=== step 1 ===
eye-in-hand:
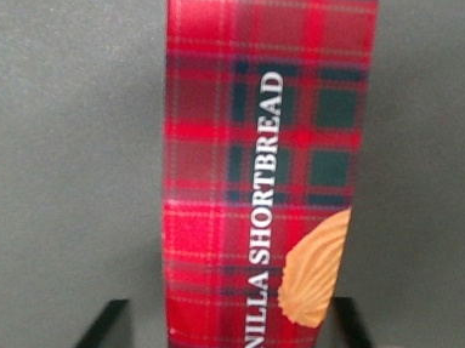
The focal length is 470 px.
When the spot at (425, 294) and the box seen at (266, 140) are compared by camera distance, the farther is the spot at (425, 294).
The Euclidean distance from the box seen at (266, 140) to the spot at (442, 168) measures 13.3 centimeters.
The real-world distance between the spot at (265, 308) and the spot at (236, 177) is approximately 3.0 centimeters.
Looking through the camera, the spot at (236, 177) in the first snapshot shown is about 9.8 centimeters away.
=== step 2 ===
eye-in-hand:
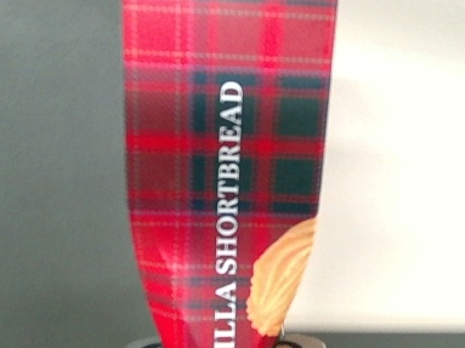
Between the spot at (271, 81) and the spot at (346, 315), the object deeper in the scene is the spot at (346, 315).
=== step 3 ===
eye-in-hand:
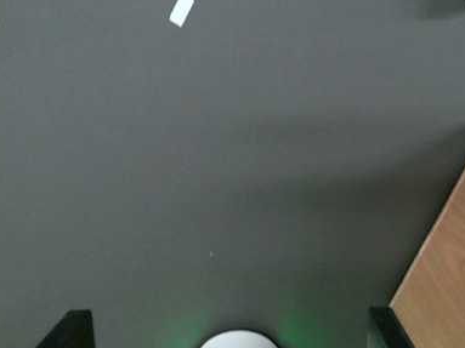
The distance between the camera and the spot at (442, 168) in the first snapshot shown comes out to 19.9 centimeters.
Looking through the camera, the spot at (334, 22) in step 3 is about 59.2 centimeters away.
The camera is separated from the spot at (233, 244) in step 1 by 10.1 centimeters.
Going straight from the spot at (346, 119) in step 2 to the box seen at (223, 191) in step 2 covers 27.0 centimeters.
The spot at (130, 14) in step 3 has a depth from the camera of 58.9 centimeters.
